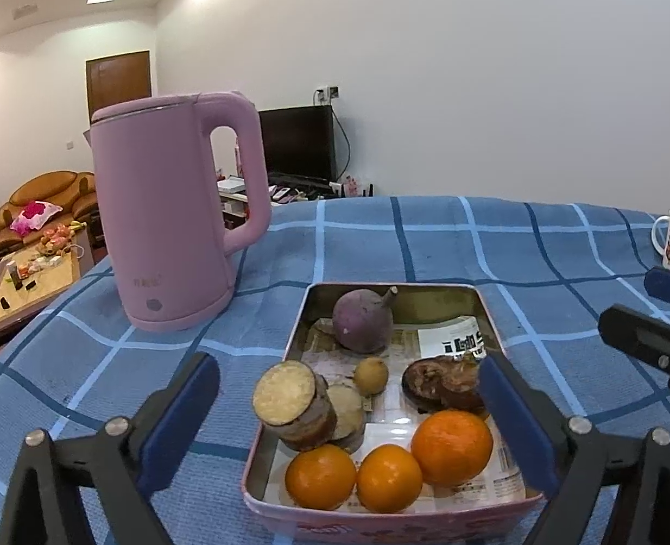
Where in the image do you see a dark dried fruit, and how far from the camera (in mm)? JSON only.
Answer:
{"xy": [435, 377], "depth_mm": 205}

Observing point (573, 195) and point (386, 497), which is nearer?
point (386, 497)

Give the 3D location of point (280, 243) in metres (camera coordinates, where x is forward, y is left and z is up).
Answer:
(0.420, 0.070, 0.037)

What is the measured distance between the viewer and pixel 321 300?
11.59 inches

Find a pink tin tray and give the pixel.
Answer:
(271, 439)

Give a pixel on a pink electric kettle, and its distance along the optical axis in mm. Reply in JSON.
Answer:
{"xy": [176, 213], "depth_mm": 281}

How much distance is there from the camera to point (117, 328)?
0.308m

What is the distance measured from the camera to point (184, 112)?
0.829 feet

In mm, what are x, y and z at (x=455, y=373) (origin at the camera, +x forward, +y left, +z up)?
(191, -74, -63)

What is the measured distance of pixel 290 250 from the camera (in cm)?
41.2

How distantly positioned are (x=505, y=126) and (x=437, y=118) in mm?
335

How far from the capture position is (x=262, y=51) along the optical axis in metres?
1.930

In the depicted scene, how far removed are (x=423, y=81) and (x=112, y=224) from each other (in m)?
1.513

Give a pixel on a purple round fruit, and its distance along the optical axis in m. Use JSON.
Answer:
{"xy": [362, 322], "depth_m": 0.251}

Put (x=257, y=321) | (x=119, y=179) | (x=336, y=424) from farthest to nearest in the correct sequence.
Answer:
1. (x=257, y=321)
2. (x=119, y=179)
3. (x=336, y=424)

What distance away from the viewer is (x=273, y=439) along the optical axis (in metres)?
0.182

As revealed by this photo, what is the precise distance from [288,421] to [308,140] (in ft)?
6.105

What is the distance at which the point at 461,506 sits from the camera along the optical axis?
0.477 ft

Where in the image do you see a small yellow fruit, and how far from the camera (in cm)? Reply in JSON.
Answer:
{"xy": [371, 376], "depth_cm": 21.9}

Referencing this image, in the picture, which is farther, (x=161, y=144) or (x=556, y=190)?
(x=556, y=190)

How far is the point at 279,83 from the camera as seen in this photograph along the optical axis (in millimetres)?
1955

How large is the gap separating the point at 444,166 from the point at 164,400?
62.54 inches
